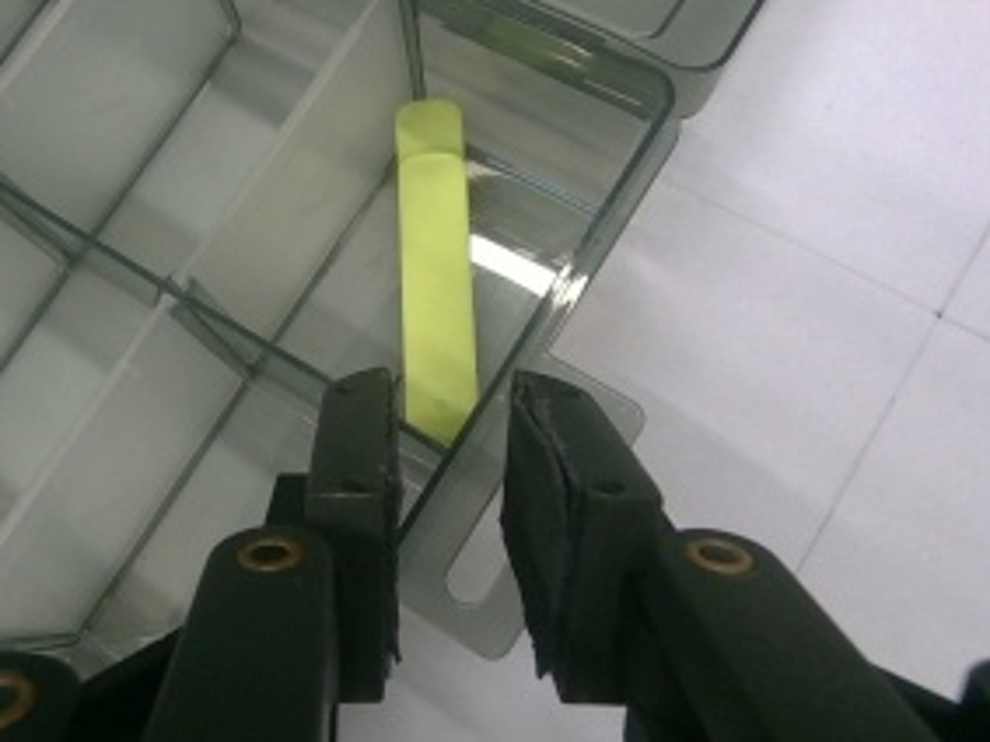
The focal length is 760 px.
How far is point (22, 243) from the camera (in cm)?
14.8
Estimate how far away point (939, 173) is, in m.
0.144
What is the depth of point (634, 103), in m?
0.111
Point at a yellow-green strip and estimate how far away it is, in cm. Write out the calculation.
Position in the image: (435, 278)
Edge pixels: (399, 274), (469, 271)
Size in pixels = sqrt((469 - 399)**2 + (274 - 271)**2) = 70 px
Real size ~ 1.3 cm
Distance = focal length * real size / size in pixels = 760 * 1.3 / 70 = 14.1 cm
